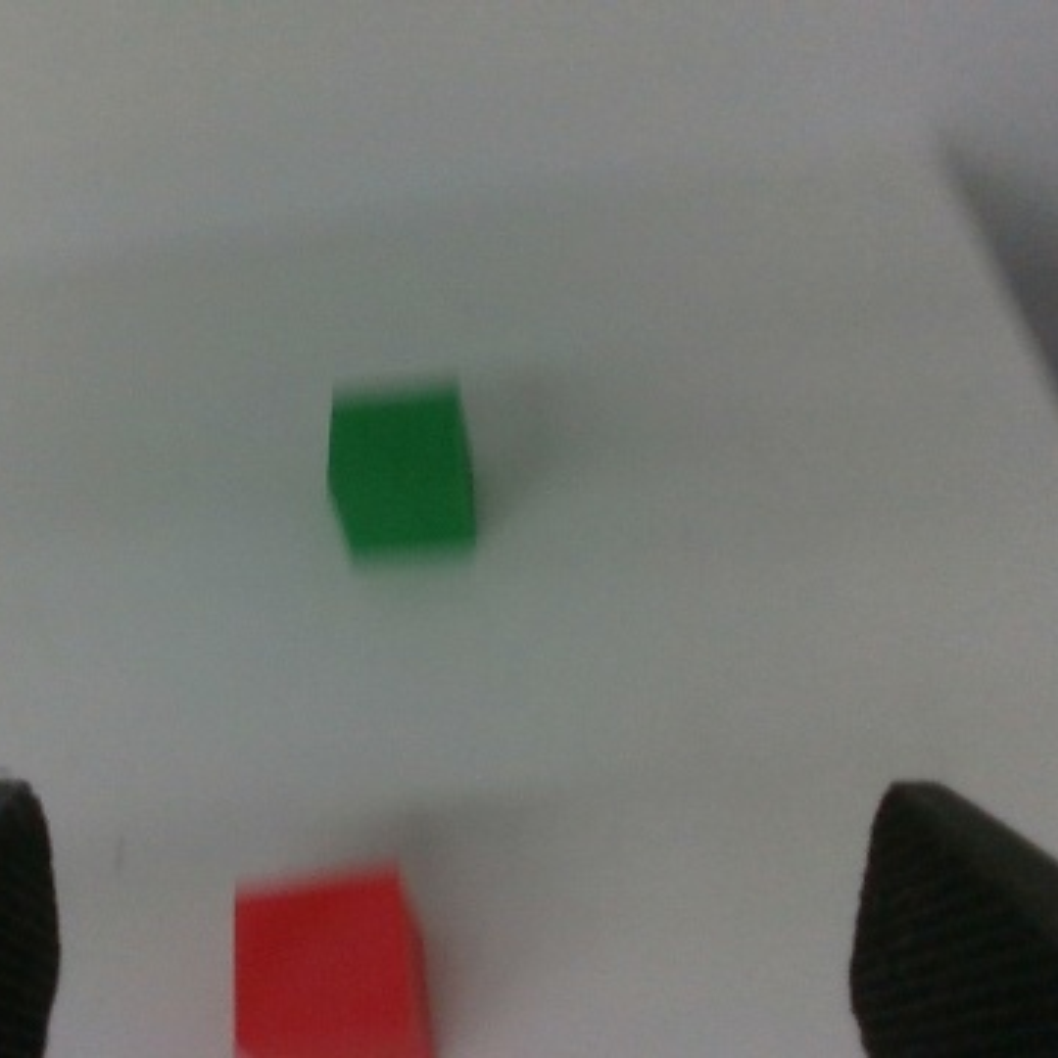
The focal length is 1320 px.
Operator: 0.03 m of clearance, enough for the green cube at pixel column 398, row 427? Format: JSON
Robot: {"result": false}
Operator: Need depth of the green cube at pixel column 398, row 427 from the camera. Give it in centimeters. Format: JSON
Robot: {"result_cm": 50.6}
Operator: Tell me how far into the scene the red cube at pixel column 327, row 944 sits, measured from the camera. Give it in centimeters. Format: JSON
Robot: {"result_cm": 36.9}
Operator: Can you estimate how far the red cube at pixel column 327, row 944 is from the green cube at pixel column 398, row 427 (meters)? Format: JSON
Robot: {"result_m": 0.208}
